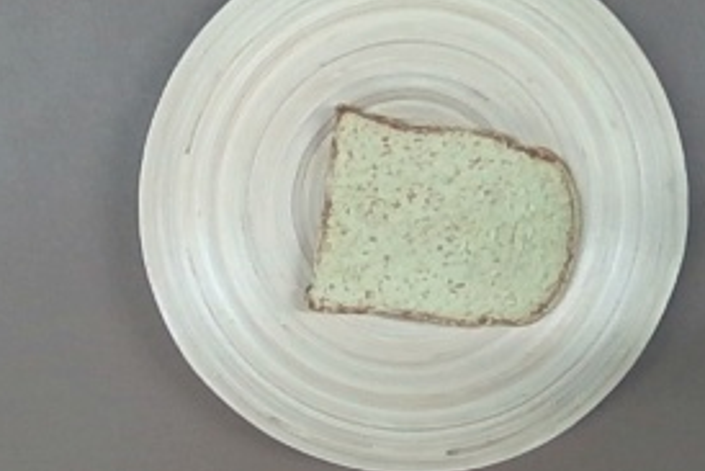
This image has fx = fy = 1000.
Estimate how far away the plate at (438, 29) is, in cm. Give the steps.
Real span ≈ 30.3 cm
Opposite edges: (140, 202), (685, 202)
Apparent span = 685 − 140 = 545 px
Depth = focal length × real span ÷ apparent span = 1000 × 30.3 ÷ 545 = 55.6 cm
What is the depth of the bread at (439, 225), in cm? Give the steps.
Real span ≈ 14.2 cm
Opposite edges: (326, 207), (574, 248)
Apparent span = √((574 − 326)² + (248 − 207)²) = 251 px
Depth = focal length × real span ÷ apparent span = 1000 × 14.2 ÷ 251 = 56.6 cm
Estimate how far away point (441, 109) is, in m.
0.572
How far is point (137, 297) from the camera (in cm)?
60.9
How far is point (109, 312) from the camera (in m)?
0.610
